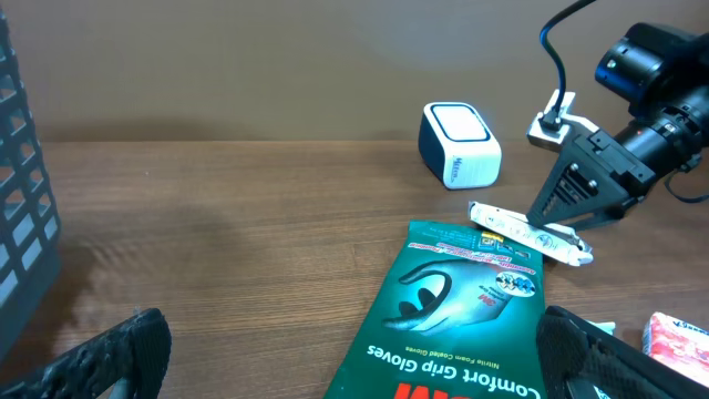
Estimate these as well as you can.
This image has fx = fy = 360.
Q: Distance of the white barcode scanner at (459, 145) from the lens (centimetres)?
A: 47.9
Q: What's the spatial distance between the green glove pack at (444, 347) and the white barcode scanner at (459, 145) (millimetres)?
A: 295
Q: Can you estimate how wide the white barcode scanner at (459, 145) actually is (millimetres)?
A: 113
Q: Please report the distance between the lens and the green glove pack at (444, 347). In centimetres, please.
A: 25.5
